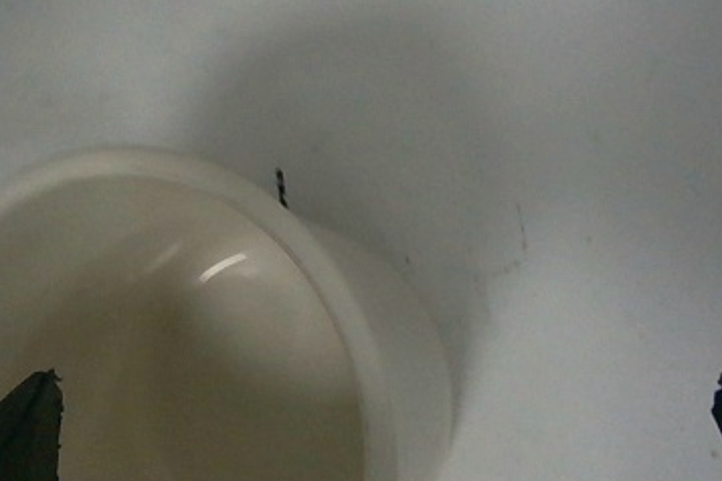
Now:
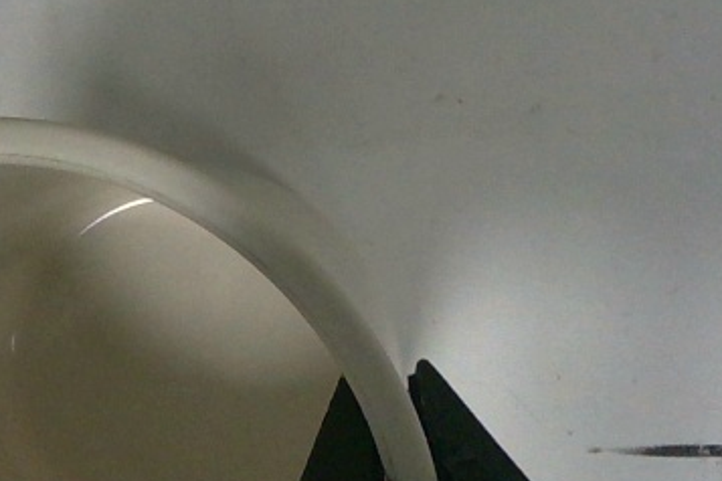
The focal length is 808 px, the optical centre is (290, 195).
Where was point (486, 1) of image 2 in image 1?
[71, 38]
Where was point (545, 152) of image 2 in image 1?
[111, 127]
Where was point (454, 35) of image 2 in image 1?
[54, 63]
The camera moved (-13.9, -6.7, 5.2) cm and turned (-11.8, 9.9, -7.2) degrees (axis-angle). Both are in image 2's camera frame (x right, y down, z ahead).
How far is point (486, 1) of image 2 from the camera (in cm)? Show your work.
In image 1: (71, 38)
Lens distortion: small
Corrected for the turn = (71, 38) rotated by (11.8, -9.9, 7.2) degrees = (-74, -202)
Shift in x = -74 - 486 = -560 px
Pixels from centre = -74 - 290 = -364 px
Depth = (focal length × move right - pixels from centre × move ahead) / shift = (808 × (-13.9) - (-364) × 5.2) / (-560) = (-11231.2 - (-1892.8)) / (-560) = -9338.4 / (-560) = 16.7 cm
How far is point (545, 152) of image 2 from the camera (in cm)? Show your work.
In image 1: (111, 127)
Lens distortion: small
Corrected for the turn = (111, 127) rotated by (11.8, -9.9, 7.2) degrees = (-32, -89)
Shift in x = -32 - 545 = -577 px
Pixels from centre = -32 - 290 = -322 px
Depth = (focal length × move right - pixels from centre × move ahead) / shift = (808 × (-13.9) - (-322) × 5.2) / (-577) = (-11231.2 - (-1674.4)) / (-577) = -9556.8 / (-577) = 16.6 cm
